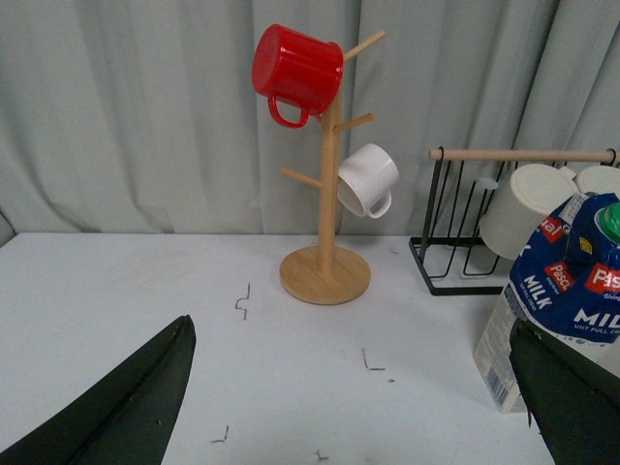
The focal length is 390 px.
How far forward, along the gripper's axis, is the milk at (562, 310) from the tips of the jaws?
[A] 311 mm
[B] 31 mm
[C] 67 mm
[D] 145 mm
D
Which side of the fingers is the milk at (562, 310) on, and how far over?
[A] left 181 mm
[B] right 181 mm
B
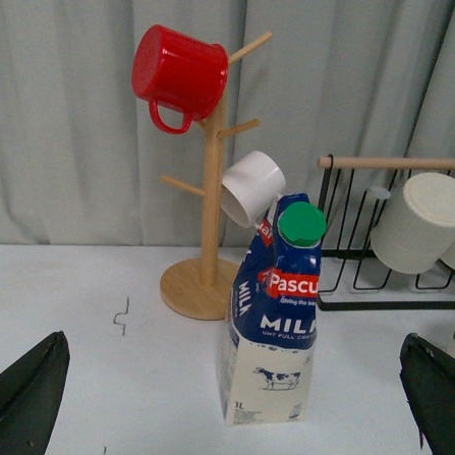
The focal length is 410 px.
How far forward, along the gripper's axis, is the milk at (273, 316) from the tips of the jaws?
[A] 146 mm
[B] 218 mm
A
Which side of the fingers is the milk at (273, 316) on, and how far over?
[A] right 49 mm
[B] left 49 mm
A
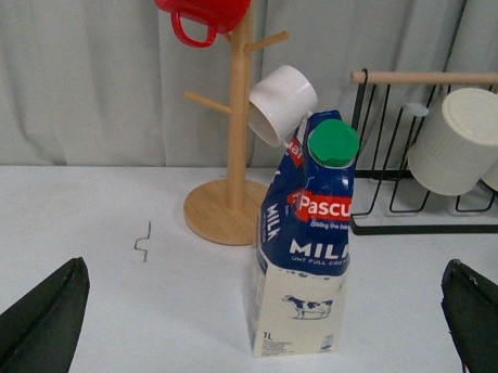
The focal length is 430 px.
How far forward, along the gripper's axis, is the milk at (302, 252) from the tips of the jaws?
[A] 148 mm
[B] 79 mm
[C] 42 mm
A
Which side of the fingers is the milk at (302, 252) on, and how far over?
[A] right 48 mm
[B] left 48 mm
A
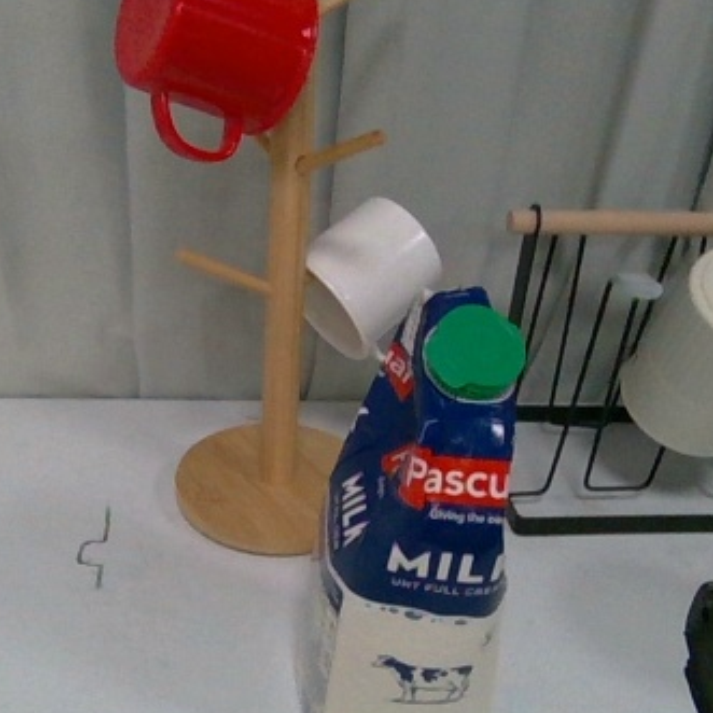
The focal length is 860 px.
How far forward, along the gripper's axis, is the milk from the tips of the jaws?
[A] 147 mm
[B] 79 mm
A
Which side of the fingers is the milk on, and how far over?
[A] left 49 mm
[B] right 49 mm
B
